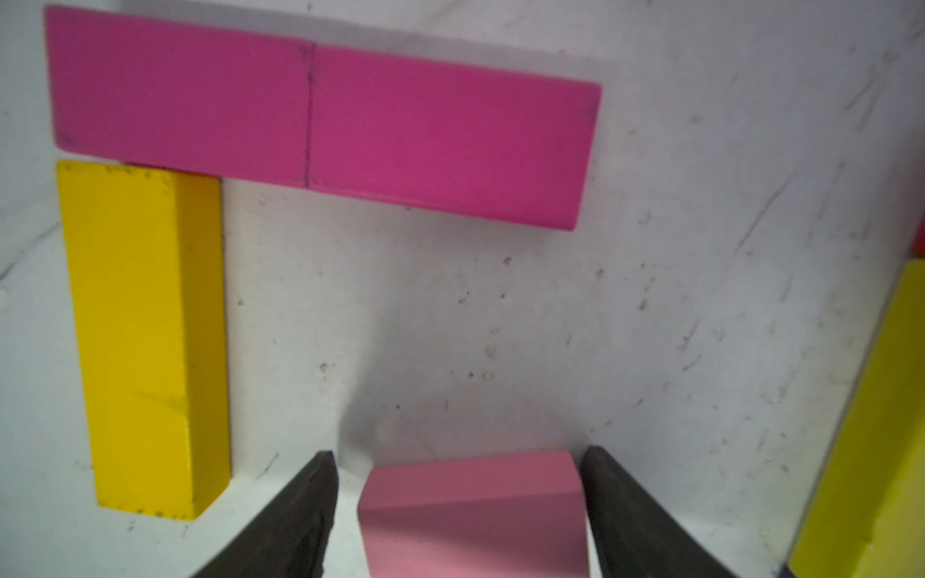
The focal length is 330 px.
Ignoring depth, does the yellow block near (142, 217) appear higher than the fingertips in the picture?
Yes.
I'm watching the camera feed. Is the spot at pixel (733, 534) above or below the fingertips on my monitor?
The spot at pixel (733, 534) appears below the fingertips in the image.
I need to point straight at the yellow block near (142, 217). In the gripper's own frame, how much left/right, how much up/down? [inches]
In the end effector's frame, pointing the fingers straight at the yellow block near (142, 217) calls for a shift of 3.1 in left and 2.6 in up.
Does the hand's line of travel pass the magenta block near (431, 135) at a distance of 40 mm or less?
no
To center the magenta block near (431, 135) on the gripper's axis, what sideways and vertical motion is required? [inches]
The gripper should go 0.2 in left and 3.3 in up.
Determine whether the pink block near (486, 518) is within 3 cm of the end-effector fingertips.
yes
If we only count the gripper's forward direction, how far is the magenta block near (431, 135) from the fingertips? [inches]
Something like 0.6 in.
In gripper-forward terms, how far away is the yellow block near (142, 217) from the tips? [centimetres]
Roughly 1.4 cm ahead of the tips.
